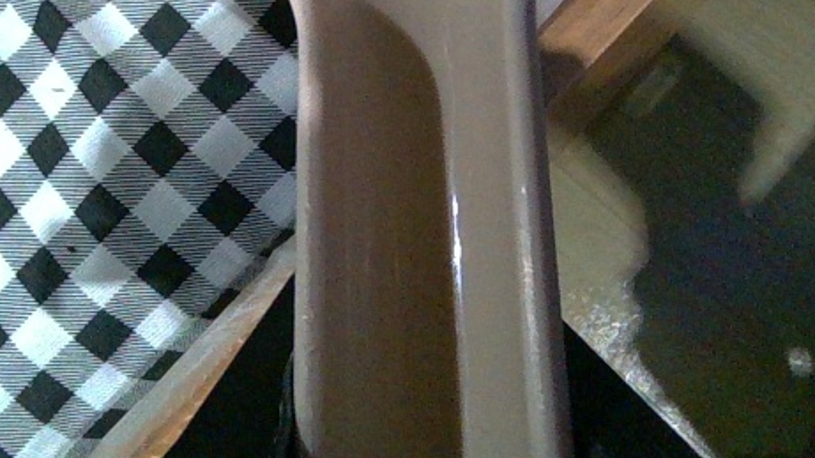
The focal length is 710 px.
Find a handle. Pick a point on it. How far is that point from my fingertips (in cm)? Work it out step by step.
Where the fingertips would meet: at (404, 289), depth ≈ 10.2 cm
Handle: at (432, 405), depth ≈ 8.0 cm
Forward = object depth − fingertip depth = 8.0 − 10.2 = -2.2 cm
Right of the fingertips ≈ 0.1 cm
Down from the fingertips ≈ 0.9 cm
Straight-line distance = √(forward² + right² + down²) = √((-2.2)² + 0.1² + 0.9²) = 2.4 cm
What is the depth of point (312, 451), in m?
0.073
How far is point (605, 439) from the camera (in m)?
0.073
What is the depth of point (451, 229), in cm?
8.7
